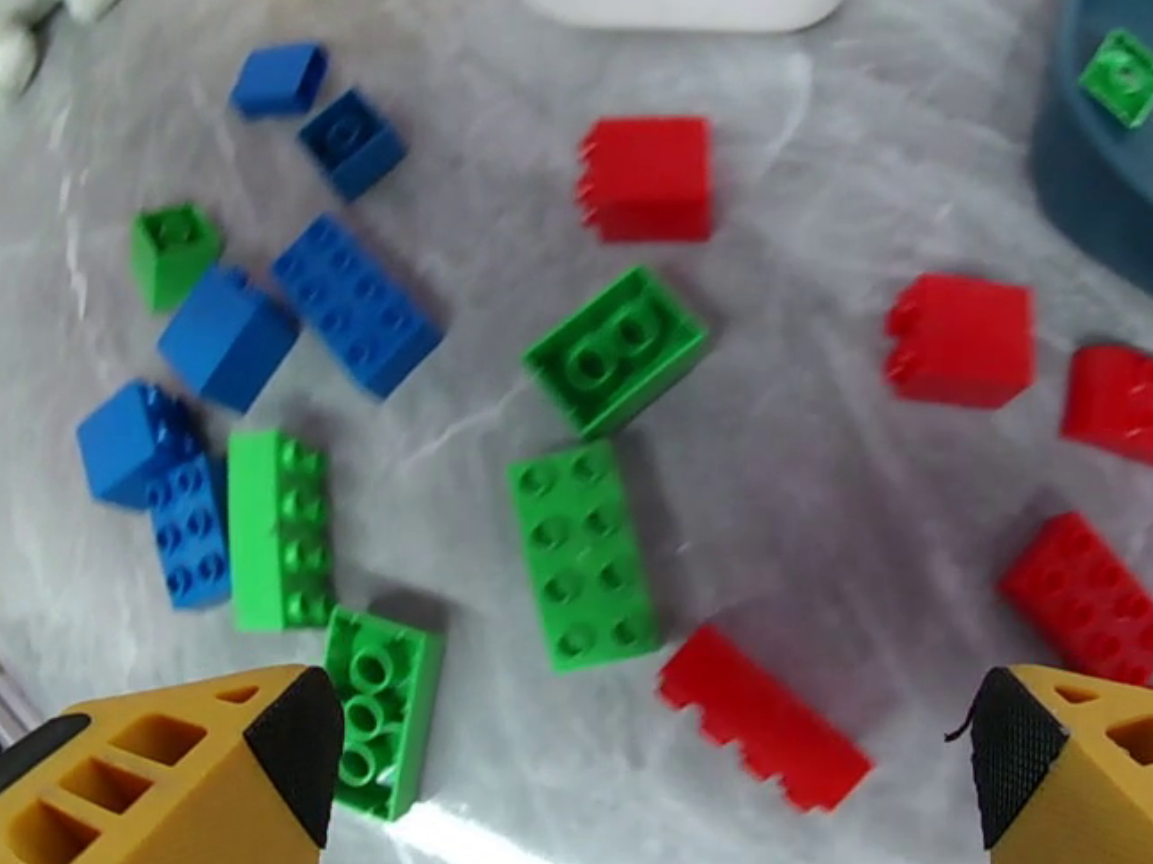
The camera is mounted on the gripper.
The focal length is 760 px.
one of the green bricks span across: 3cm
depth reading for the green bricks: 21cm
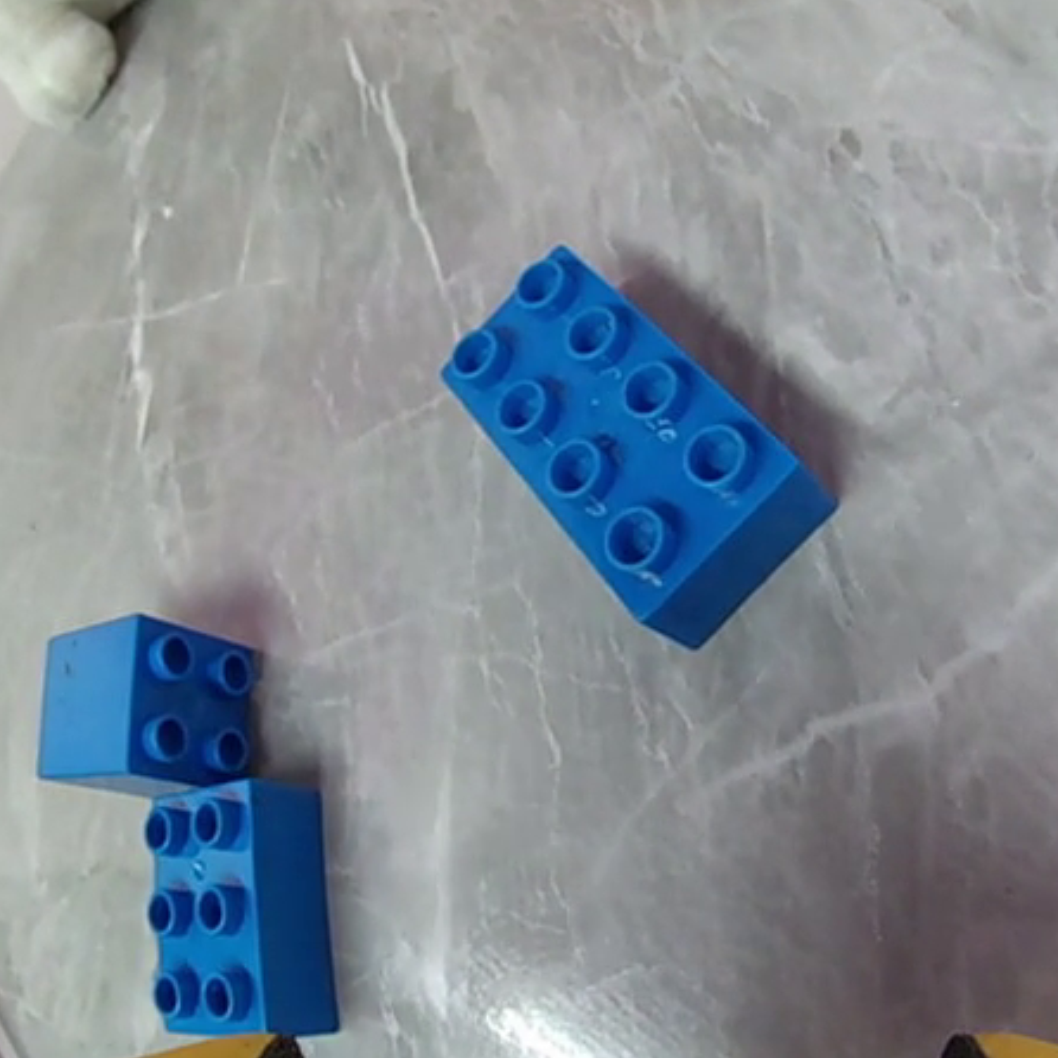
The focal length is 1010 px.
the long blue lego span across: 3cm
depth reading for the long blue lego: 15cm
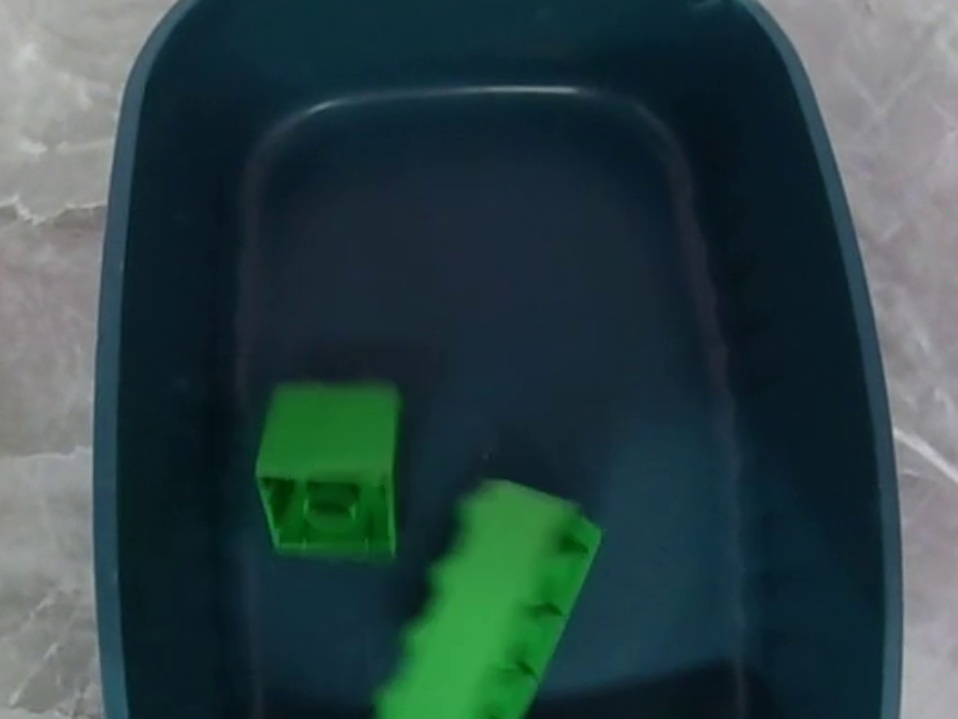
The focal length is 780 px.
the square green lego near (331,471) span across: 3cm
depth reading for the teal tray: 19cm
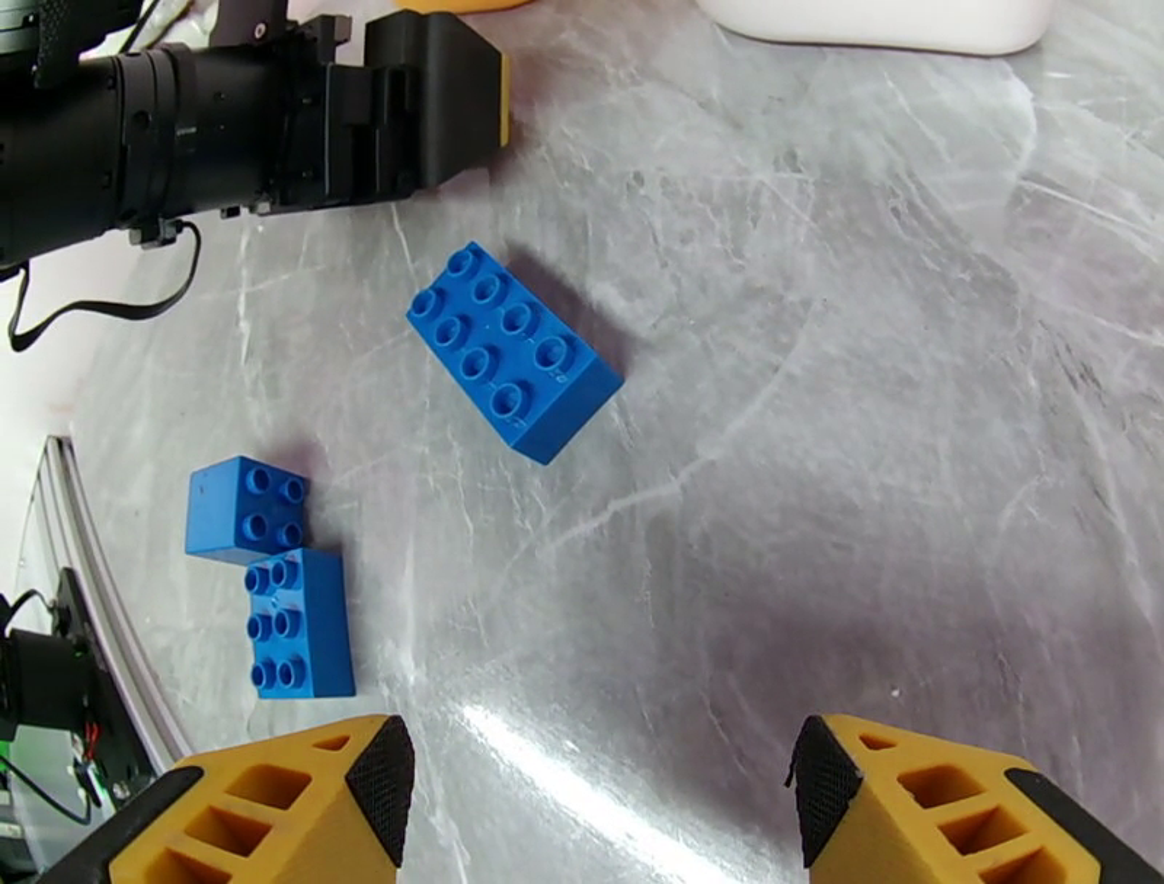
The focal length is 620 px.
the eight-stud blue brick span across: 3cm
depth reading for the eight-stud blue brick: 16cm
